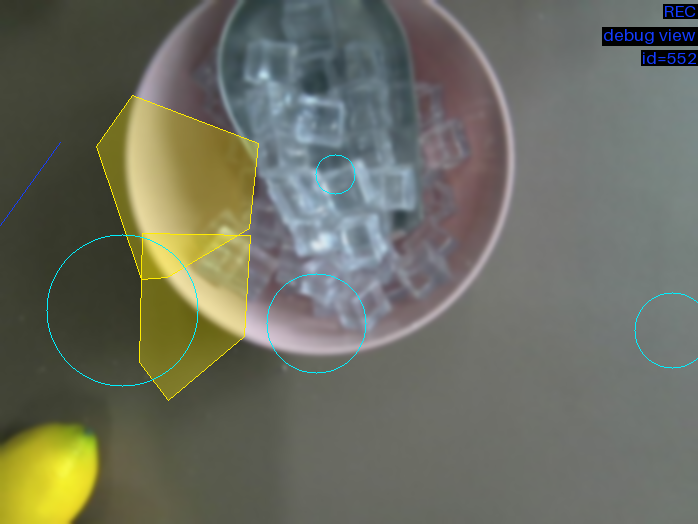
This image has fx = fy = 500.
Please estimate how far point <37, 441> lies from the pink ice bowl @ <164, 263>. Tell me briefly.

Somewhere around 0.163 metres.

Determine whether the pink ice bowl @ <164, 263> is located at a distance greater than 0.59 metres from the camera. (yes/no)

no

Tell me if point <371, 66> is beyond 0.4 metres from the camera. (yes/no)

no

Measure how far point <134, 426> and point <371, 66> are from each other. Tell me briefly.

0.294 metres

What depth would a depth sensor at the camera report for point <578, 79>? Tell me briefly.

Around 0.357 metres.

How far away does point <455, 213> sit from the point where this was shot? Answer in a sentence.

Point <455, 213> sits about 0.314 metres away.

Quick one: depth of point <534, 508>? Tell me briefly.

0.368 metres or so.

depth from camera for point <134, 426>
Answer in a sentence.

It's about 0.363 metres away.

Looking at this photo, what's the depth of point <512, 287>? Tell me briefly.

0.362 metres.

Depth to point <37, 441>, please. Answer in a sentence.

Its depth is about 0.320 metres.

